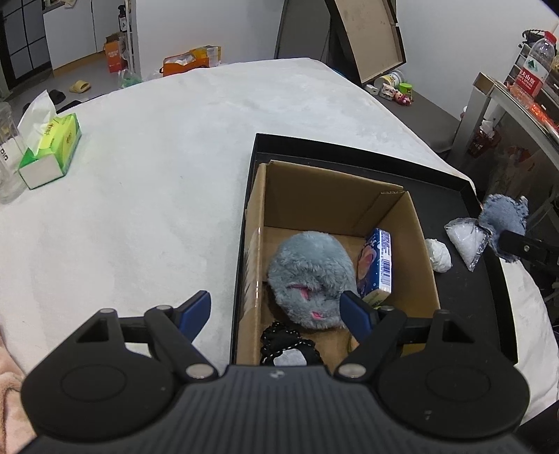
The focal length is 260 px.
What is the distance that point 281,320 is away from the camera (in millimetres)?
238

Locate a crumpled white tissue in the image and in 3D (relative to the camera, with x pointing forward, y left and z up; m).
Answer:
(437, 255), at (0.290, -0.210, -0.029)

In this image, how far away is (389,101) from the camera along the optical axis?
67.4cm

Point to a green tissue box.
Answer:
[52,147]

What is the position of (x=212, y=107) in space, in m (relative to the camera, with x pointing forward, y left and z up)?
(0.451, 0.120, 0.242)

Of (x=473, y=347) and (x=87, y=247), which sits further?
(x=87, y=247)

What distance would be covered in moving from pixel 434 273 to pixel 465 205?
0.20 metres

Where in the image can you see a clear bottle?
(7, 157)

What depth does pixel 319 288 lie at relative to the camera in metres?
0.21

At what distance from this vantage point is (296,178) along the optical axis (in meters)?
0.23

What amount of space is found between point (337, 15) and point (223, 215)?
0.65 metres

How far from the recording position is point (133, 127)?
39.6 cm

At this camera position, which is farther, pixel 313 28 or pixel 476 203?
pixel 313 28

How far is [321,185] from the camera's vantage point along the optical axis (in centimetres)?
24.2

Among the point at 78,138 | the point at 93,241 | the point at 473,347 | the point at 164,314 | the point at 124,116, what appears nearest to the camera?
the point at 473,347

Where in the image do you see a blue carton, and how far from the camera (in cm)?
[379, 265], 22.8 cm

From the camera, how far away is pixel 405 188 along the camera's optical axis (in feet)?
1.26

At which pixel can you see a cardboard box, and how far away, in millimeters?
[335, 196], 252 millimeters

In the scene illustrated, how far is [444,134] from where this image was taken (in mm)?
623

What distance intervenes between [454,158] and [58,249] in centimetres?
92.0

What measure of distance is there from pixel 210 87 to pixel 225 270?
434mm

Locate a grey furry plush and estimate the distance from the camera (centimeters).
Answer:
(309, 276), 20.0 centimeters

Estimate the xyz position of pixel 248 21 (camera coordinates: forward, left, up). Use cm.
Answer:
(116.5, 15.6, 125.8)
